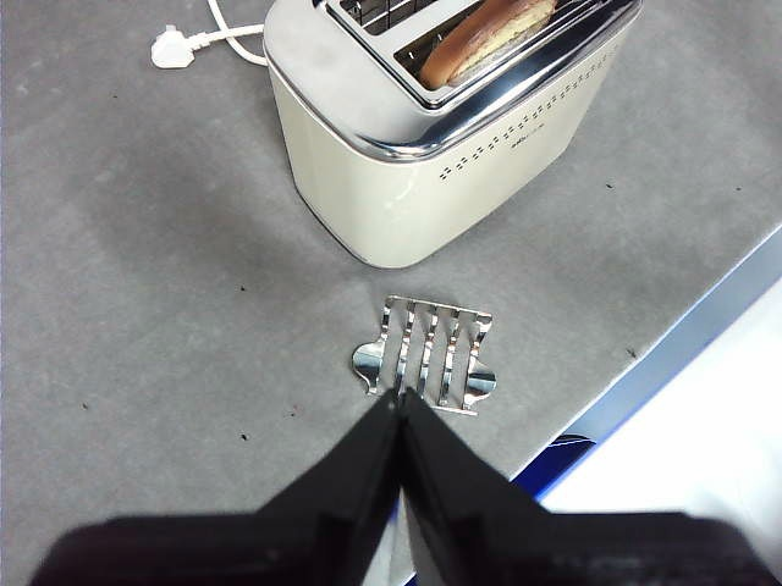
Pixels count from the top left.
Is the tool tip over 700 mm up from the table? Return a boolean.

False.

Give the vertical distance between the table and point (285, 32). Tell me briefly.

It's 181 mm up.

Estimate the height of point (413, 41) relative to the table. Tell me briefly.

Its height is 180 mm.

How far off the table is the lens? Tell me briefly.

It's 442 mm up.

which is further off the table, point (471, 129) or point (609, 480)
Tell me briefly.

Point (471, 129) is higher.

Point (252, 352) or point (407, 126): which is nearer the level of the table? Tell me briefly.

It's point (252, 352).

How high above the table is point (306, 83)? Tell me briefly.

Its height is 180 mm.

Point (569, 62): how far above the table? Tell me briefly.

Its height is 179 mm.

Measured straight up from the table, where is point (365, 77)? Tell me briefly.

Its height is 181 mm.

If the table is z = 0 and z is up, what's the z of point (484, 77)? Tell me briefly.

Its height is 185 mm.

